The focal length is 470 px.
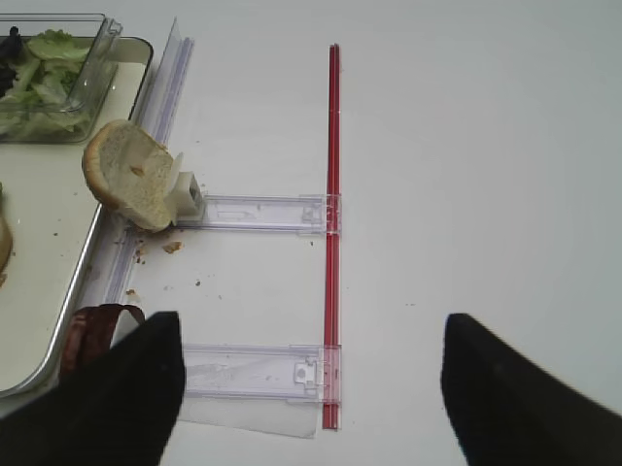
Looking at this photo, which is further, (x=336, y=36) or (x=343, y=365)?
(x=336, y=36)

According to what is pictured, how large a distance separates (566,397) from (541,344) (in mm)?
295

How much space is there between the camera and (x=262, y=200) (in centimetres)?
41.2

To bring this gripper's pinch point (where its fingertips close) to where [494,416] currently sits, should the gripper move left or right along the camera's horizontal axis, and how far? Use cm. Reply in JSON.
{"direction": "right", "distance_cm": 3.4}

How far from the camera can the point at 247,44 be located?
0.533 meters

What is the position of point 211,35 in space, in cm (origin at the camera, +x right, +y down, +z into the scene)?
(-11.6, -20.8, 54.2)

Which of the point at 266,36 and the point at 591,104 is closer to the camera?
the point at 591,104

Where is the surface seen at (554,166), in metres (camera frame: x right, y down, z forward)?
(0.219, -0.047, 0.435)

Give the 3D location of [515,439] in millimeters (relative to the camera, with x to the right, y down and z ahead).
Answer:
(34, 37, 81)

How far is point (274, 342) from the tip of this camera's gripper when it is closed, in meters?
0.230

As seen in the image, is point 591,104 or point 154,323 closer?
point 154,323

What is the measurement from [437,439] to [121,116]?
0.389m

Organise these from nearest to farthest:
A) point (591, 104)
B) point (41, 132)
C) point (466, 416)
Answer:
point (466, 416) → point (41, 132) → point (591, 104)

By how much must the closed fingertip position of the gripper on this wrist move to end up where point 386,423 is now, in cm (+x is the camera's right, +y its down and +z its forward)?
(4.7, 10.1, 19.2)

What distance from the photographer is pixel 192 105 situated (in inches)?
18.79

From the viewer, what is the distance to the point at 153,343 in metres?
0.099

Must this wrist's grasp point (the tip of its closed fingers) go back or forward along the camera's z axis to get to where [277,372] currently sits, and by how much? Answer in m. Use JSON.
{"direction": "forward", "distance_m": 0.210}

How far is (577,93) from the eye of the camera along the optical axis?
48.8 centimetres

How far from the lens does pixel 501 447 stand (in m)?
0.087

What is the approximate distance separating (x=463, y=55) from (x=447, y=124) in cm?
10.9

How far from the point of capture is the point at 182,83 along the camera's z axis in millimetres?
495

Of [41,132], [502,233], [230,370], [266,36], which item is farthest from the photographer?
[266,36]

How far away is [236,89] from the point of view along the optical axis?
0.491 meters

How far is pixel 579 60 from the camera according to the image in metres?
0.517

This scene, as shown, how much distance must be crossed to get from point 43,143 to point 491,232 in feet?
1.334

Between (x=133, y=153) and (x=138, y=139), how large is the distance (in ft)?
0.042

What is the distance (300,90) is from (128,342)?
423mm
